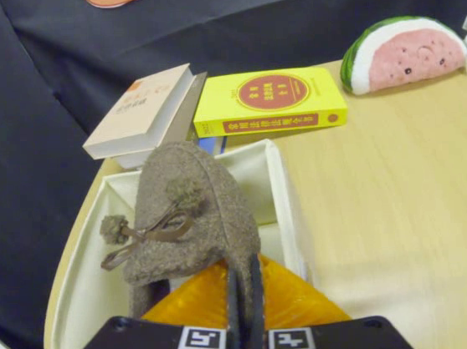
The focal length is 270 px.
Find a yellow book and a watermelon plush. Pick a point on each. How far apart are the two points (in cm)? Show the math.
Yellow book: pixel (270, 102), depth ~ 46.6 cm
Watermelon plush: pixel (404, 55), depth ~ 43.0 cm
Difference across the image ~ 27.7 cm
Depth difference = 46.6 - 43.0 = 3.6 cm
Total distance = sqrt(difference across the image**2 + depth difference**2) = sqrt(27.7**2 + 3.6**2) = 27.9 cm
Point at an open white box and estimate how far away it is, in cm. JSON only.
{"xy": [88, 285], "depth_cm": 17.4}
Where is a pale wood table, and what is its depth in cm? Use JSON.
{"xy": [449, 209], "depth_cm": 25.3}
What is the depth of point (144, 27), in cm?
66.6
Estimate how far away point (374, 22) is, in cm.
66.4
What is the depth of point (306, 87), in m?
0.495
